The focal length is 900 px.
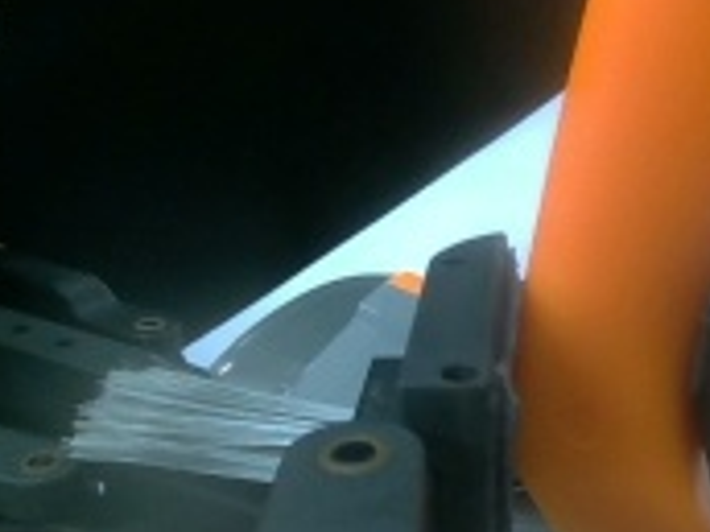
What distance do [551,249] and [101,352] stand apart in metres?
0.093

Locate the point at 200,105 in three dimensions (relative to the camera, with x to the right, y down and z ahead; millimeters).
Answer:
(-173, -188, 1089)

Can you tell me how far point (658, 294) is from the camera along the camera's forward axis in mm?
80

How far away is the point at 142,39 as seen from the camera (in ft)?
3.448

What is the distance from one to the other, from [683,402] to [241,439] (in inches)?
2.26

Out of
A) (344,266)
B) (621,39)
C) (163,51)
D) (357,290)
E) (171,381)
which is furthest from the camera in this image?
(163,51)

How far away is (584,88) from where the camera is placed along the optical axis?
80mm

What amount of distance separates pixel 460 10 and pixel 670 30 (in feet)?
4.183

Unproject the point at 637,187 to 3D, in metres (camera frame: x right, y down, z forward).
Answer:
(0.025, -0.007, 0.077)

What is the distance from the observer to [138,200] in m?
1.055

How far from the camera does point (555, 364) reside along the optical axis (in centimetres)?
8.6

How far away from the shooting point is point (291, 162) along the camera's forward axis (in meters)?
1.156

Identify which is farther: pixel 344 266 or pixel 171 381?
pixel 344 266

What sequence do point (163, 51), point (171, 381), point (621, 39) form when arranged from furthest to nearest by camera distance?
1. point (163, 51)
2. point (171, 381)
3. point (621, 39)

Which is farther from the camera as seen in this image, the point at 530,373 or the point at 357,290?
the point at 357,290

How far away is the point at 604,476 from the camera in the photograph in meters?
0.086

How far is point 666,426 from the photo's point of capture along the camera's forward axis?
0.276 ft

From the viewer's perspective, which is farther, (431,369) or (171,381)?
(171,381)

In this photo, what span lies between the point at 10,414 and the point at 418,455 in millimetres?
111

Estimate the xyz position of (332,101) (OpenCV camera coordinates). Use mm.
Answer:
(-24, -214, 1184)

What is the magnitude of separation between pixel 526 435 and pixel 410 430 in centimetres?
2.0

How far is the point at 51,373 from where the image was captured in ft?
0.505
